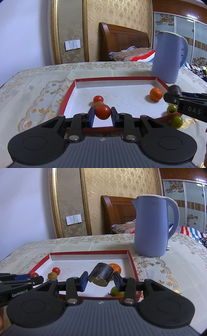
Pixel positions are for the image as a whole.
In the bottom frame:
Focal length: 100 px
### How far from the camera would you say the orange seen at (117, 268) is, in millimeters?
249 millimeters

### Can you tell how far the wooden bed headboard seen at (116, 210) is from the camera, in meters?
1.231 meters

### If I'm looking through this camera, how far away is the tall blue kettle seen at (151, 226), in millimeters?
304 millimeters

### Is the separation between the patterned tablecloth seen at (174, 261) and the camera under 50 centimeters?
Yes

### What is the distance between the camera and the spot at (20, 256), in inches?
18.0 inches

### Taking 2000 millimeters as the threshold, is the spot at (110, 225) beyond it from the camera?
No

